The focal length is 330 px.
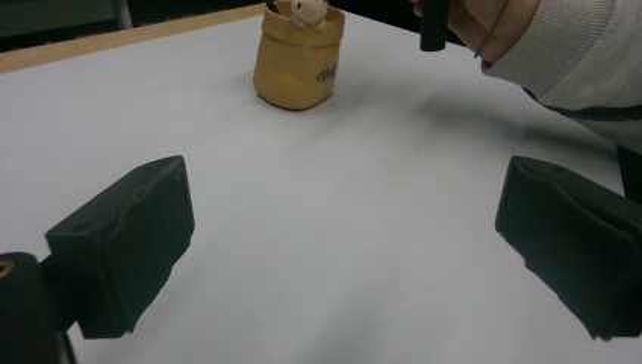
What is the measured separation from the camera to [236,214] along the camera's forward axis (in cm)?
20.7

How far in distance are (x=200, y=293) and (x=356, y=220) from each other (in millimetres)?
103

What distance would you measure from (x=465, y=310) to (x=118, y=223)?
17.5 centimetres

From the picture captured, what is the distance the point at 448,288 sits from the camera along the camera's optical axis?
186mm

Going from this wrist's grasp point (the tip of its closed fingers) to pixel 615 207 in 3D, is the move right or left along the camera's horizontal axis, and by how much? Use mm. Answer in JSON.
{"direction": "right", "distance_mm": 47}

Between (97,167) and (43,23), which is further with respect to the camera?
(43,23)

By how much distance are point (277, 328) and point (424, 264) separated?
9.4cm

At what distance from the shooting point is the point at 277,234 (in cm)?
19.9

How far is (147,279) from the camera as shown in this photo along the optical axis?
0.07m

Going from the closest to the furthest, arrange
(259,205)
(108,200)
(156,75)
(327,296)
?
(108,200) < (327,296) < (259,205) < (156,75)

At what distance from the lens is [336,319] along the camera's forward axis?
0.16 meters

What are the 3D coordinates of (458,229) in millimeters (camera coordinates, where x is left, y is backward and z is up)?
(-93, -223, -32)

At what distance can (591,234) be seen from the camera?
64 millimetres

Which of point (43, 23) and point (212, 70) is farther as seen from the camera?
point (43, 23)

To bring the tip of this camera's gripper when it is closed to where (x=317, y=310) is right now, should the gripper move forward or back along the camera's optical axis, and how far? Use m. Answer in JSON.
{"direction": "forward", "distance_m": 0.054}

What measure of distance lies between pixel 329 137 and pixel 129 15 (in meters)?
1.70

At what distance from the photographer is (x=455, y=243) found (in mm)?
213

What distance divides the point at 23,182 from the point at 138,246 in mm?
202

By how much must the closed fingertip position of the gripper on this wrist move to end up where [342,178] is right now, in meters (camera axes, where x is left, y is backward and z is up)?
(-0.007, -0.137, 0.005)

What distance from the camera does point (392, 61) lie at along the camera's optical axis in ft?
1.48

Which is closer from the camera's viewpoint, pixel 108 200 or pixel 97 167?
pixel 108 200

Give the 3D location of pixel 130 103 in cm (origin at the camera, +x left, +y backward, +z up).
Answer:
(16.7, -28.6, 6.9)

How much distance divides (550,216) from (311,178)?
181mm

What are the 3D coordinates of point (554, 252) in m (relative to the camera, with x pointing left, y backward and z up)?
(-0.051, -0.072, -0.015)

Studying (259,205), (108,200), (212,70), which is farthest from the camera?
(212,70)

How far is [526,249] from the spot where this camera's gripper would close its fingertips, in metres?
0.05

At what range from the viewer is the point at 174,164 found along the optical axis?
0.08m
